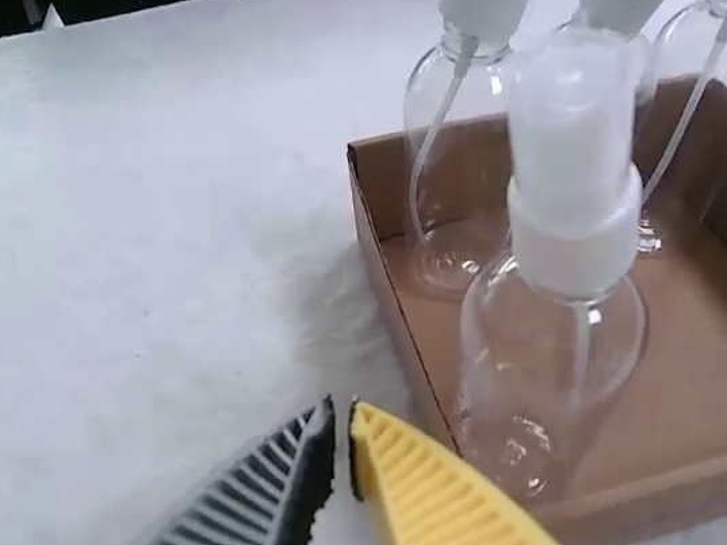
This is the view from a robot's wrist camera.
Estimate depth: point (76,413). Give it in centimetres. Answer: roughly 22.1 centimetres
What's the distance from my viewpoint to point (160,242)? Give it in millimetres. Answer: roughly 272 millimetres
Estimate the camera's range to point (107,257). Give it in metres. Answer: roughly 0.268 metres
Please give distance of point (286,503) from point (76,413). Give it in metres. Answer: roughly 0.157 metres
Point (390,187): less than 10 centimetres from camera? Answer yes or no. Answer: no
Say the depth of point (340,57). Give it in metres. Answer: roughly 0.360 metres
